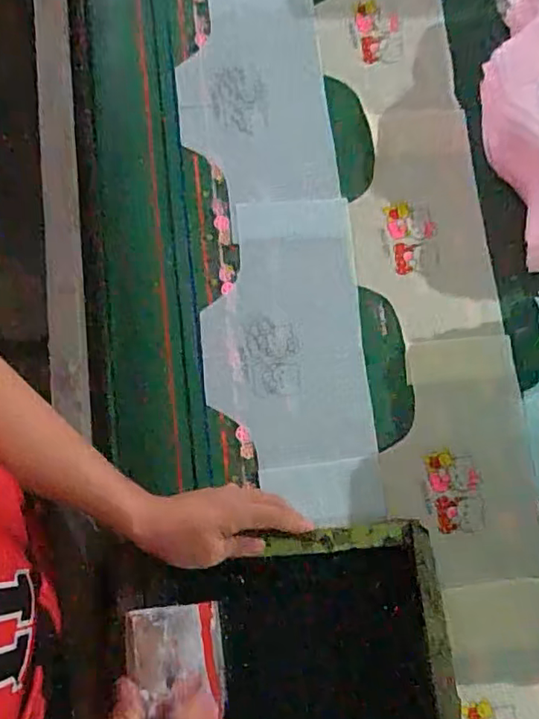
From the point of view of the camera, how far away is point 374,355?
0.610m

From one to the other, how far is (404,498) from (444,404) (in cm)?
10.7

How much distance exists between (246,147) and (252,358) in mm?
239

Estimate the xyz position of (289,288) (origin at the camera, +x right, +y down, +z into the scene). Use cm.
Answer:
(1.9, -6.8, 61.9)

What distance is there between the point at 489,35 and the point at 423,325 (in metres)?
0.441

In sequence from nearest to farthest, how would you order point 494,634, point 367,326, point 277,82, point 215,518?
point 215,518 < point 494,634 < point 367,326 < point 277,82

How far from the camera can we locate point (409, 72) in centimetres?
73.3

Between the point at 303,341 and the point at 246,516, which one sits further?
the point at 303,341

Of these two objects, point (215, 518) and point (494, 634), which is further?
point (494, 634)

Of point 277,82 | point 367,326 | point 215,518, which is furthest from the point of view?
point 277,82

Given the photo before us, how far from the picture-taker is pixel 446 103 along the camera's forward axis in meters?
0.715

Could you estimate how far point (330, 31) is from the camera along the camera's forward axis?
737 millimetres

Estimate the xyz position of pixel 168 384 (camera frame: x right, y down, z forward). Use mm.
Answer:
(-102, 29, 571)

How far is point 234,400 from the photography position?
0.575 metres

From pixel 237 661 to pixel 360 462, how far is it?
0.728 ft

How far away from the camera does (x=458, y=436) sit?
1.944 feet

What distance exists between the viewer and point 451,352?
621 millimetres

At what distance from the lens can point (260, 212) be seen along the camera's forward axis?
64.2cm

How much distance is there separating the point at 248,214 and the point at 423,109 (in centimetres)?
24.6

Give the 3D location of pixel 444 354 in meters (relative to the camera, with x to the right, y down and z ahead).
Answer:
(0.180, 0.000, 0.619)

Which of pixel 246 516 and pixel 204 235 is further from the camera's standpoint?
pixel 204 235

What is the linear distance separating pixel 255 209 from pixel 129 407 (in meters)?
0.251

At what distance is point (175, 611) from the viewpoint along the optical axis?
0.461 m
